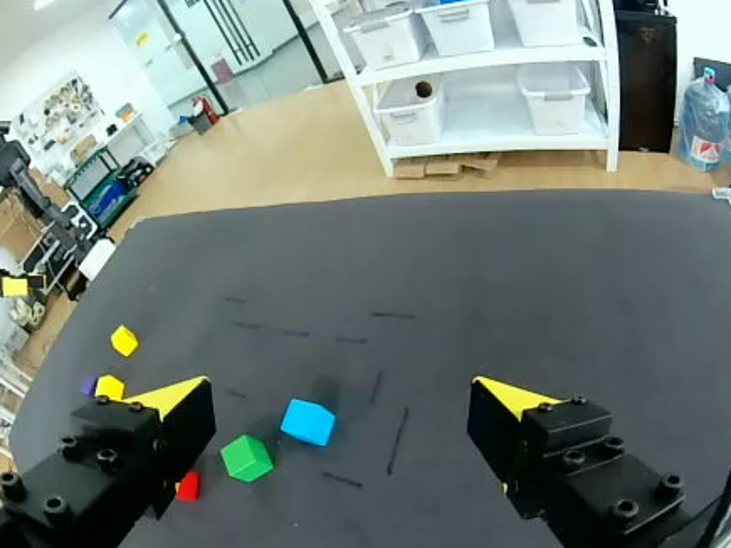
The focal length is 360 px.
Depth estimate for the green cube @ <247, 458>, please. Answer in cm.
25.9
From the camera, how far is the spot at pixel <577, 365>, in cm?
24.2
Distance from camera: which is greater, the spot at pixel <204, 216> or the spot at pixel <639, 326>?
spot at pixel <204, 216>
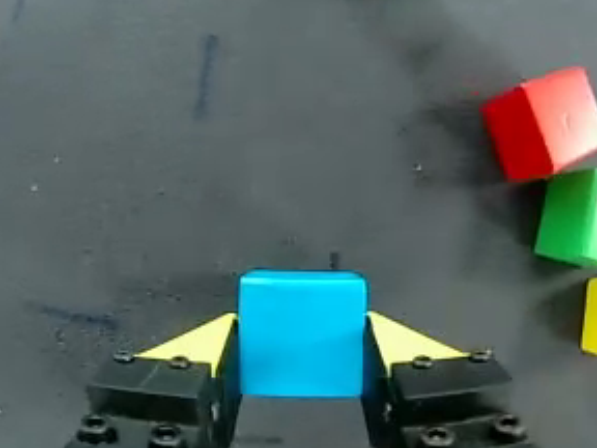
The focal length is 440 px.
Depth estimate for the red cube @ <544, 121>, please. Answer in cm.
11.9
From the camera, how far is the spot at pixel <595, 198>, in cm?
12.0
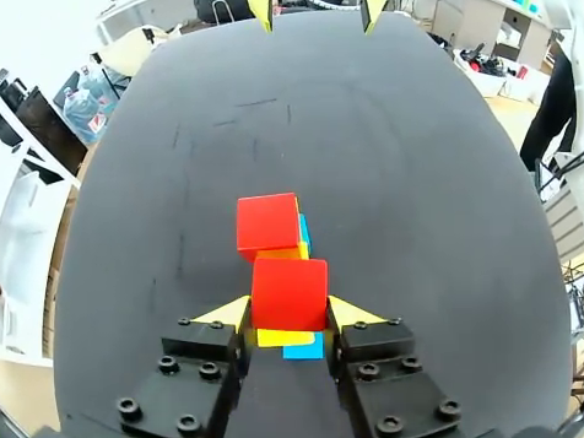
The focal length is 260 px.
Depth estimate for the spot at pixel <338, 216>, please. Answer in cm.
25.6
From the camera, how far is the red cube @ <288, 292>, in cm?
9.8
